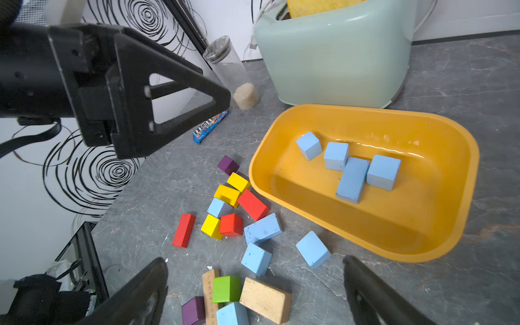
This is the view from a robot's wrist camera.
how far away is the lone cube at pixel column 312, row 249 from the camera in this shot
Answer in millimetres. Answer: 231 mm
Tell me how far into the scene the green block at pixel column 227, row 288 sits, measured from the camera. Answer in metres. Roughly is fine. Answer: 0.26 m
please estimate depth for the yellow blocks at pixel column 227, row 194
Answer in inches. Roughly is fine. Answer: 14 in
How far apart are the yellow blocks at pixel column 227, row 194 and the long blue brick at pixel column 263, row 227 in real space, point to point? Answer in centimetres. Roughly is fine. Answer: 11 cm
